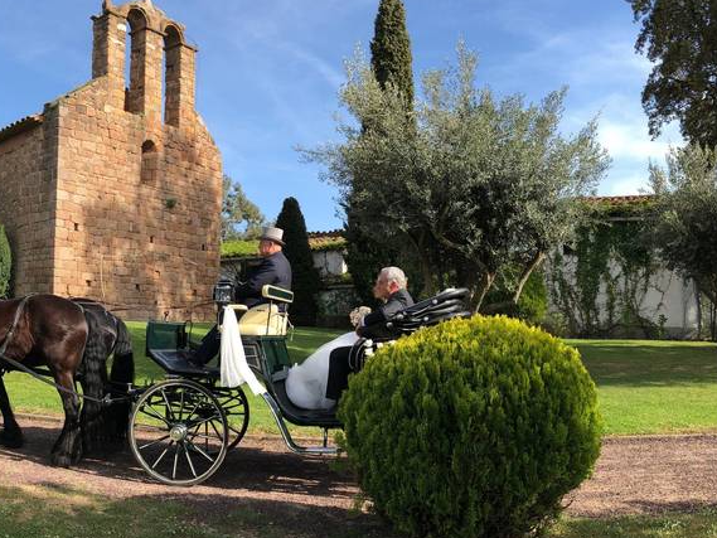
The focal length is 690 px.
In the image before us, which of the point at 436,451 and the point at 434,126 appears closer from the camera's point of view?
the point at 436,451

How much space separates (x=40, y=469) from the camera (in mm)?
6081

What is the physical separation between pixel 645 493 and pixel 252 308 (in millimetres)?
3576

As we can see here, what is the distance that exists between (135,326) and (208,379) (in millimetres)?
13079

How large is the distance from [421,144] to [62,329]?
9.29m

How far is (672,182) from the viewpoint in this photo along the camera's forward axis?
1622 cm

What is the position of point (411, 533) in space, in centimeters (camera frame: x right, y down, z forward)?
(29, 147, 387)

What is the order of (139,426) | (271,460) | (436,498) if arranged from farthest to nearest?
(139,426)
(271,460)
(436,498)

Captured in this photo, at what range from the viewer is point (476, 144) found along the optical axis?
1392 centimetres

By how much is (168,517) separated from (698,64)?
52.2 ft

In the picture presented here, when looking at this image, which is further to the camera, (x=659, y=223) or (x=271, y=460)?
(x=659, y=223)

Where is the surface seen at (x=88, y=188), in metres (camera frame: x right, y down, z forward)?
(-7.65, -2.30, 18.91)

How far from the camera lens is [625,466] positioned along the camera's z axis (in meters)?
7.16

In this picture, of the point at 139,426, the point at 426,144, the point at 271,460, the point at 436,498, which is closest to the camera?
the point at 436,498

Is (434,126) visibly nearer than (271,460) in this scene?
No

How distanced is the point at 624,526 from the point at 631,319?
880 inches

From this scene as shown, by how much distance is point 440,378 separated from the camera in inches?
152

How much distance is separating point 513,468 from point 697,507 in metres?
2.39

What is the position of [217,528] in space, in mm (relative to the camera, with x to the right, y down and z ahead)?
(-980, 1803, 4666)

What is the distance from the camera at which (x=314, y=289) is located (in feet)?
88.0

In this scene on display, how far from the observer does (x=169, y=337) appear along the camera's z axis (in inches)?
260

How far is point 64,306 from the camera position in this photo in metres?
6.54

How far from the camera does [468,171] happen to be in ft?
45.4
